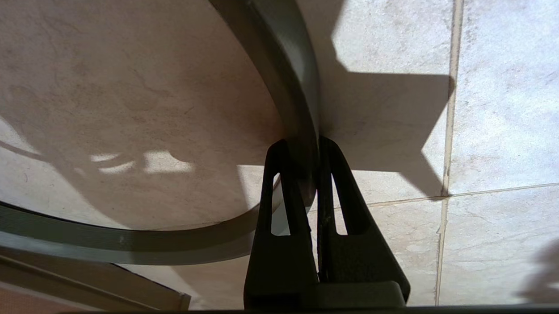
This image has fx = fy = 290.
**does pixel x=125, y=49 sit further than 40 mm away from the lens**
Yep.

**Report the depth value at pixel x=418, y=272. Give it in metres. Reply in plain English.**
The distance from the camera to pixel x=418, y=272 is 0.238 m.

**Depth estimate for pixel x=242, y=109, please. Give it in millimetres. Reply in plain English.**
Pixel x=242, y=109 has a depth from the camera of 115 mm.

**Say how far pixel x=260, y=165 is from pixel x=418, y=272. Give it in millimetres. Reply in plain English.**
Measured point to point, pixel x=260, y=165 and pixel x=418, y=272 are 182 mm apart.

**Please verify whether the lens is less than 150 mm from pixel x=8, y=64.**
Yep.

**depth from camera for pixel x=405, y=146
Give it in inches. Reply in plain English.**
The estimated depth of pixel x=405, y=146 from the camera is 4.9 in.

